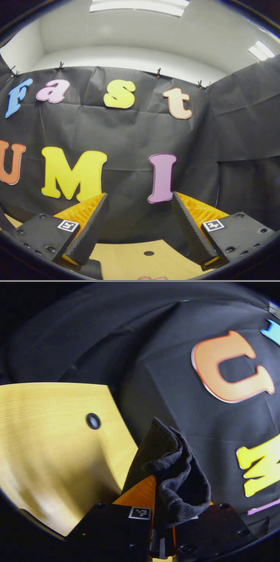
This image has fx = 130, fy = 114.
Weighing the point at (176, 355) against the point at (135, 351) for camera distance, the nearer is the point at (176, 355).
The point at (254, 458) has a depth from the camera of 29.6 centimeters.
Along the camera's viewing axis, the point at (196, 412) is 36.1 centimeters out.
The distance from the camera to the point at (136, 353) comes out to 41.4 centimeters.
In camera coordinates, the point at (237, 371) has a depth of 28.4 centimeters.
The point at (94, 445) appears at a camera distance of 32.6 centimeters.
